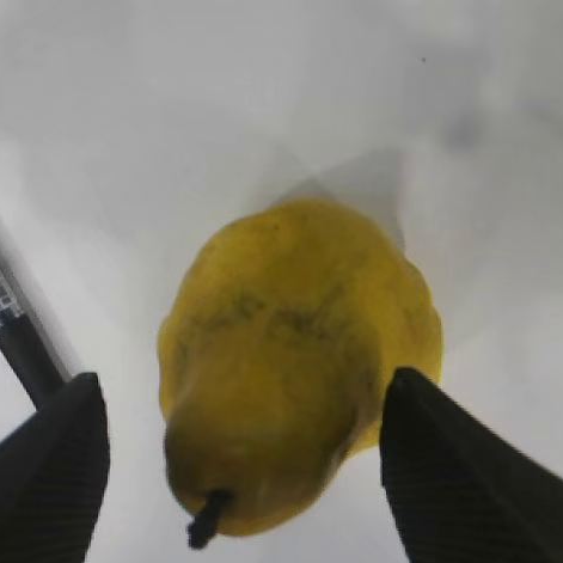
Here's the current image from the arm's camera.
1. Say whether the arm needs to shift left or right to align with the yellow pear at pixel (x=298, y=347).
right
